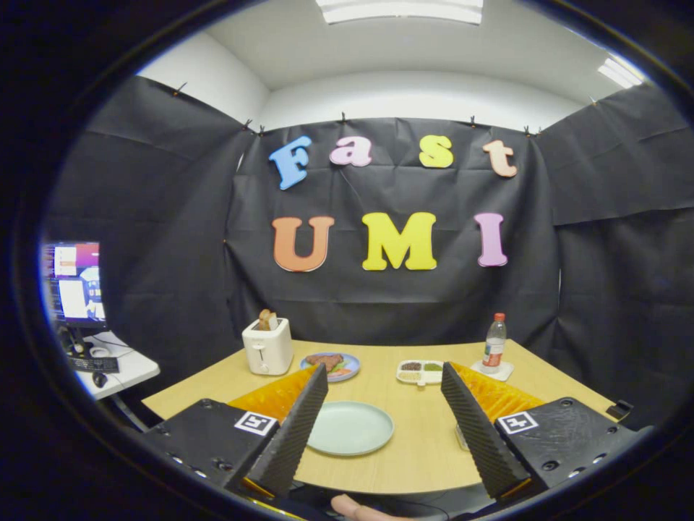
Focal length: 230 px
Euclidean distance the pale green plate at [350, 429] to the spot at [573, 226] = 127 centimeters
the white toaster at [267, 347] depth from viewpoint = 61 centimeters
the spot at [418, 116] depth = 110 centimeters
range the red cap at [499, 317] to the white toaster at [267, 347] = 69 centimeters
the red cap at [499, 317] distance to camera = 55 centimeters
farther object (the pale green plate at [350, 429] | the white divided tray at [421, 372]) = the white divided tray
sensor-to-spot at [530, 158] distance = 88 centimeters
